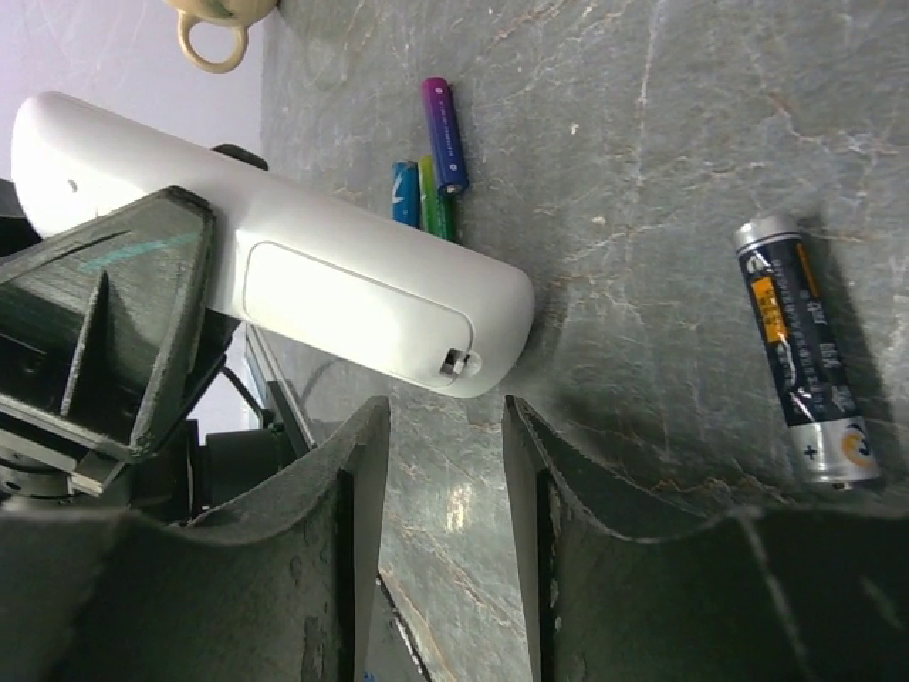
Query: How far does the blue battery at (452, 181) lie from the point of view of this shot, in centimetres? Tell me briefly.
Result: The blue battery at (452, 181) sits about 18.5 centimeters away.
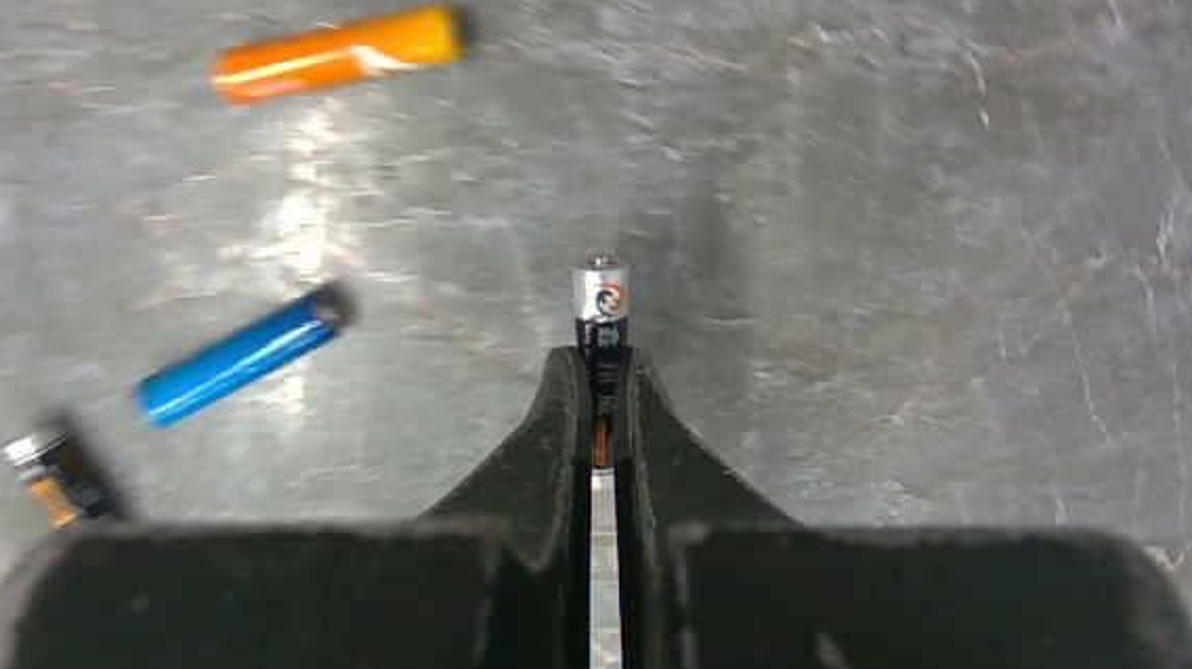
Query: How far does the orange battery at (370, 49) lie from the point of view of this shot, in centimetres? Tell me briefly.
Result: The orange battery at (370, 49) sits about 14.4 centimeters away.
